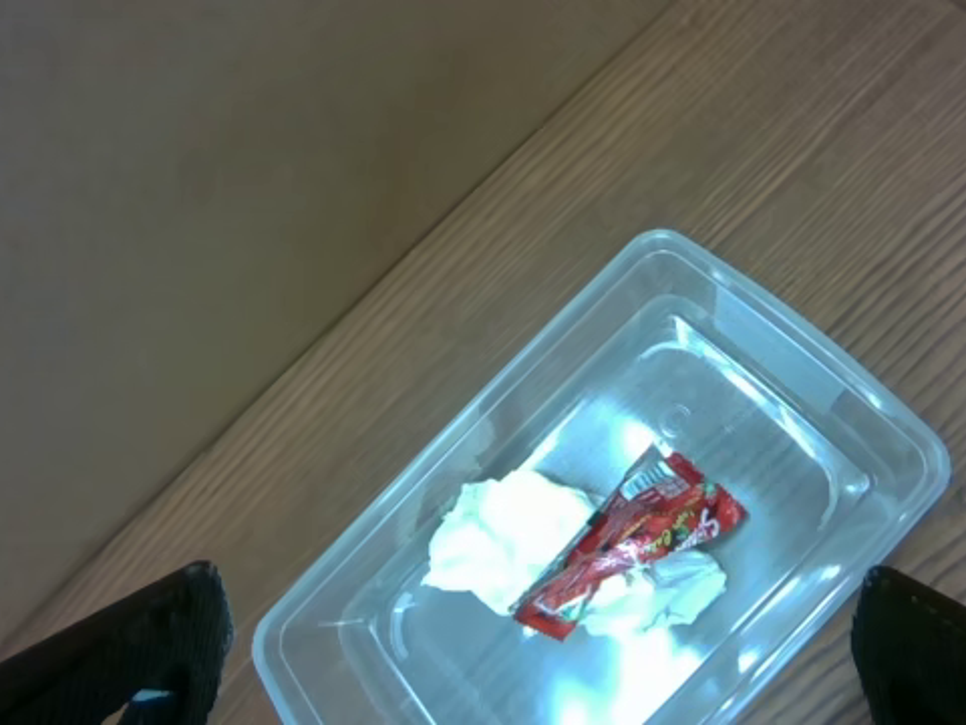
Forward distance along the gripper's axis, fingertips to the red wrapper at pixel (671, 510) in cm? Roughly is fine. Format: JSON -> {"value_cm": 22}
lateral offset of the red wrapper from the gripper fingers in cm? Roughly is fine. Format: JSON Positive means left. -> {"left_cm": -7}
